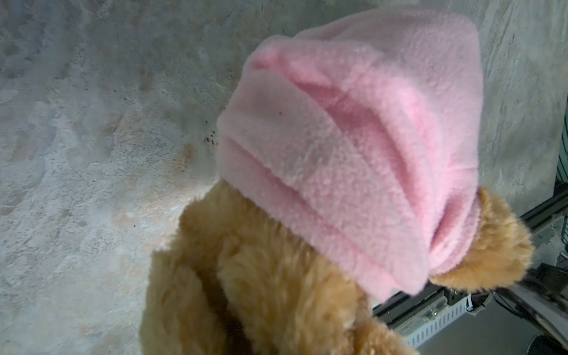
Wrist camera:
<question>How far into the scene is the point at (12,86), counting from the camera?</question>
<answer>17 centimetres.</answer>
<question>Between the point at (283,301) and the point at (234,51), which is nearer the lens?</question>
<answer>The point at (283,301).</answer>
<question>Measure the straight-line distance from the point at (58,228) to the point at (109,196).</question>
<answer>4 centimetres.</answer>
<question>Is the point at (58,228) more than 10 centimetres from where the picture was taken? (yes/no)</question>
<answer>Yes.</answer>
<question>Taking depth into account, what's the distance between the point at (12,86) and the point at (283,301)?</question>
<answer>23 centimetres.</answer>
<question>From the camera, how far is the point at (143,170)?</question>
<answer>21 centimetres.</answer>
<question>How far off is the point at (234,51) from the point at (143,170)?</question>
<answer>13 centimetres.</answer>
